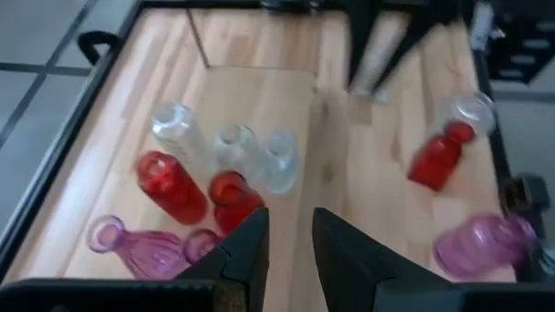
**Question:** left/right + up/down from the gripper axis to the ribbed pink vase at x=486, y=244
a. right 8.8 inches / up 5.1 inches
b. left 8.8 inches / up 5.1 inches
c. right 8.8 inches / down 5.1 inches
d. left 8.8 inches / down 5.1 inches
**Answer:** c. right 8.8 inches / down 5.1 inches

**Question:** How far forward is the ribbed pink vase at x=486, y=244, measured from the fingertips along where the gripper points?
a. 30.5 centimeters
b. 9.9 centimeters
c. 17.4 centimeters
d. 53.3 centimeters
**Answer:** c. 17.4 centimeters

